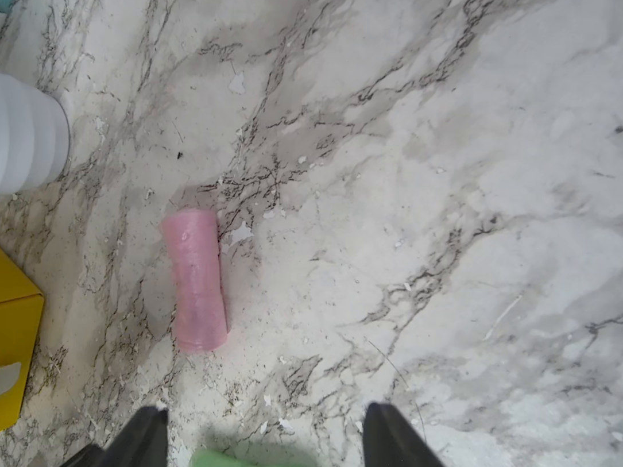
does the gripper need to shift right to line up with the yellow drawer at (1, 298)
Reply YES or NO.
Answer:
NO
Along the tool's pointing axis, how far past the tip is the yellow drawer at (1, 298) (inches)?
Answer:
10.4 in
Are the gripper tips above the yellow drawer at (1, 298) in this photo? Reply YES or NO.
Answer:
NO
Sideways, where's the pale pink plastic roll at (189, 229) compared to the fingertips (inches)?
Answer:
2.0 in left
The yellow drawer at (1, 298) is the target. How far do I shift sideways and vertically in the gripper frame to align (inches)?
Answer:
10.8 in left / 6.8 in down
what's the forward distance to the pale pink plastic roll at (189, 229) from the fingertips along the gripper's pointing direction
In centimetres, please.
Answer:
19.3 cm
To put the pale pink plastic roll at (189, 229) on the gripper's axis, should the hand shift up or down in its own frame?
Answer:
down
